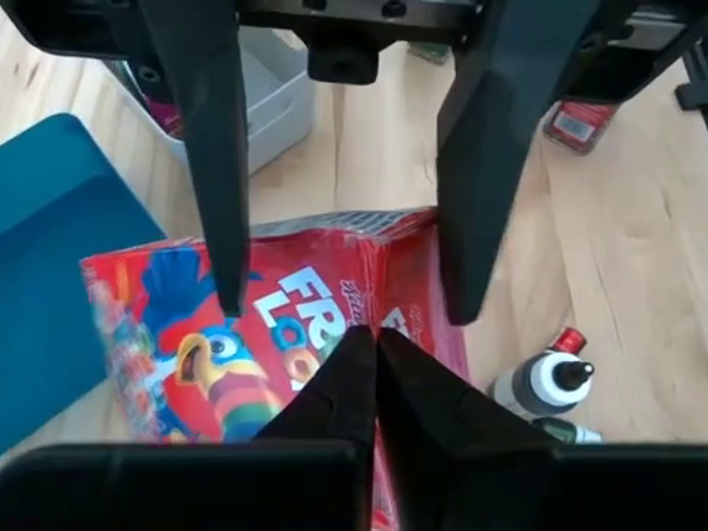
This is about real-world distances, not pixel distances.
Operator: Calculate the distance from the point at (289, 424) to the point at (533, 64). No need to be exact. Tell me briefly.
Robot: approx 0.09m
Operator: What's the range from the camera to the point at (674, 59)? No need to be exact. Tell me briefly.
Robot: Looks like 0.14m.
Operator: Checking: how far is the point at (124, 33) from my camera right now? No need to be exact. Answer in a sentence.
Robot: It's 0.12m away.
